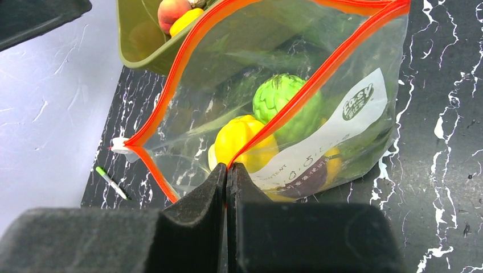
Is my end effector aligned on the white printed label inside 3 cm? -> No
